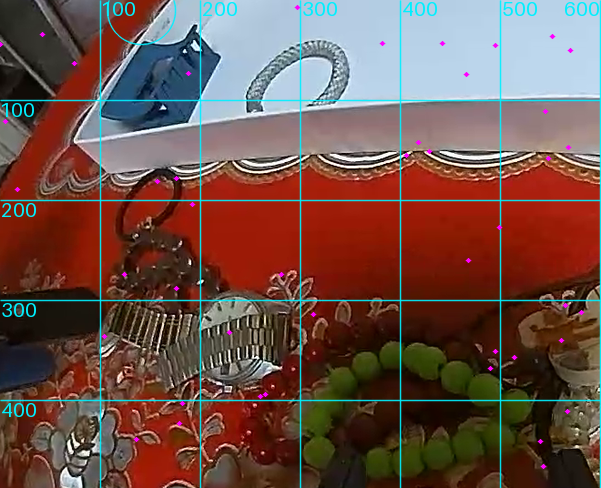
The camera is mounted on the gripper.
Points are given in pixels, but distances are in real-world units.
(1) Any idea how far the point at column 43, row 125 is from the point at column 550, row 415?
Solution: 18.6 in
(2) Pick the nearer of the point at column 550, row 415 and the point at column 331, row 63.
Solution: the point at column 550, row 415
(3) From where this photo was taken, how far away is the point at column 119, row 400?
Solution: 9.1 in
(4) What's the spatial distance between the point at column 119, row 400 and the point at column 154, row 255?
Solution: 2.8 in
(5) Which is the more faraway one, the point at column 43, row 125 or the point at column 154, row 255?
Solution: the point at column 43, row 125
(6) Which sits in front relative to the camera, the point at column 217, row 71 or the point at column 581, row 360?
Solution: the point at column 581, row 360
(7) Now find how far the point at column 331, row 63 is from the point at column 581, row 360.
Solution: 7.7 in
